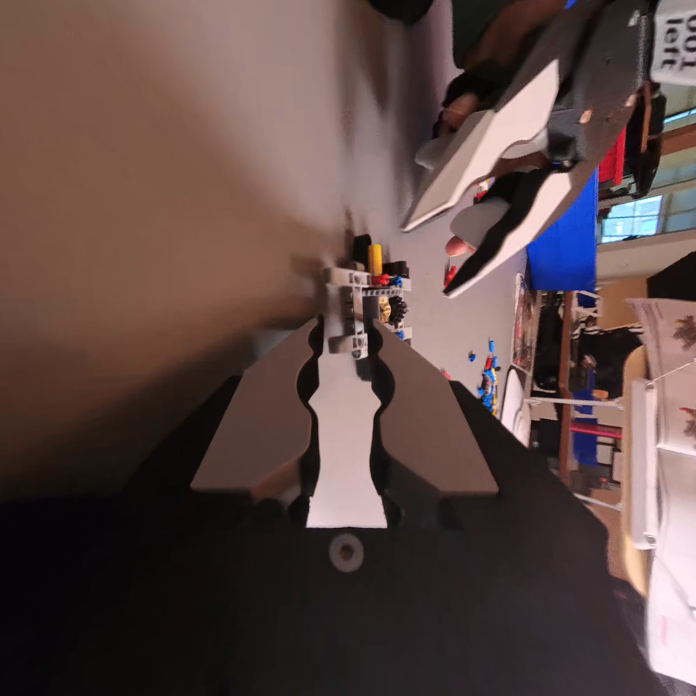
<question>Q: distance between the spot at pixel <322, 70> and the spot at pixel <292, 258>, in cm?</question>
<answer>10 centimetres</answer>
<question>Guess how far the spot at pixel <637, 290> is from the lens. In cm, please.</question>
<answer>173 centimetres</answer>
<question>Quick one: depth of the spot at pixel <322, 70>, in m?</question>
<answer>0.15 metres</answer>
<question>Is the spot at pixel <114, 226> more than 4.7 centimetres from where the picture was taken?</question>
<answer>Yes</answer>
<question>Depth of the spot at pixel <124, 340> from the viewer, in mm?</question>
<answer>93 millimetres</answer>
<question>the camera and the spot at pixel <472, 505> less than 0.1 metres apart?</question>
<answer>Yes</answer>
